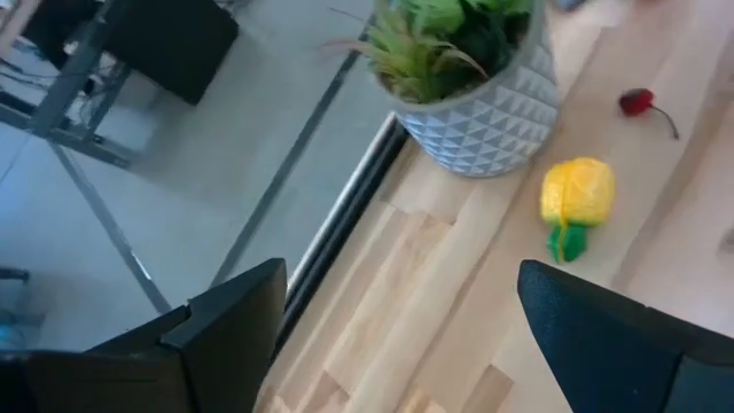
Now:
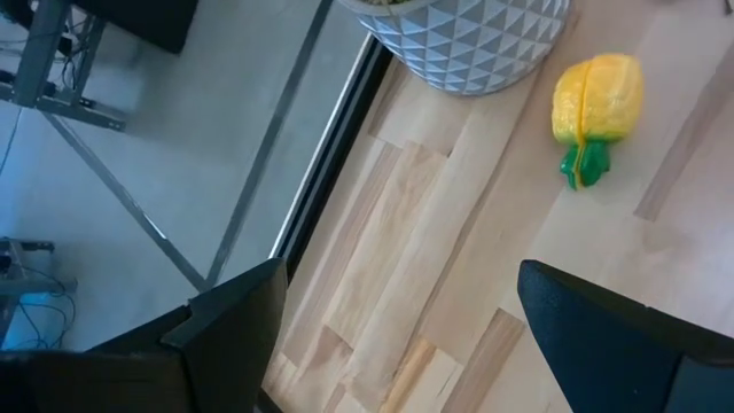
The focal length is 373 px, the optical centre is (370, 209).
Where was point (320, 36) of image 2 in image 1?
[331, 104]
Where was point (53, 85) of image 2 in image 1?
[68, 119]
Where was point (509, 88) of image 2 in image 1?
[506, 174]
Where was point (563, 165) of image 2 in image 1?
[549, 242]
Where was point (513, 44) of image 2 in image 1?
[511, 141]
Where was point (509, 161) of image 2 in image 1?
[504, 234]
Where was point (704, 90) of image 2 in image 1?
[659, 193]
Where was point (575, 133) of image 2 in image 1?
[559, 217]
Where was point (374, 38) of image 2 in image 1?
[397, 123]
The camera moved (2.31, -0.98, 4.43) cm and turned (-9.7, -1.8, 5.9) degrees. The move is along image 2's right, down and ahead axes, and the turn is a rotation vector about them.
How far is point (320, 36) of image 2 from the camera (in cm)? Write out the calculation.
In image 1: (331, 104)
Lens distortion: small
Corrected for the turn = (331, 104) rotated by (9.7, 1.8, -5.9) degrees = (326, 37)
Parallax in x = 326 - 320 = 6 px, too small to triangulate
Depth by eye ≈ 161.6 cm
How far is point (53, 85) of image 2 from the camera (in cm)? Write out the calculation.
In image 1: (68, 119)
Lens distortion: small
Corrected for the turn = (68, 119) rotated by (9.7, 1.8, -5.9) degrees = (62, 85)
Parallax in x = 62 - 53 = 9 px, too small to triangulate
Depth by eye ≈ 244.2 cm
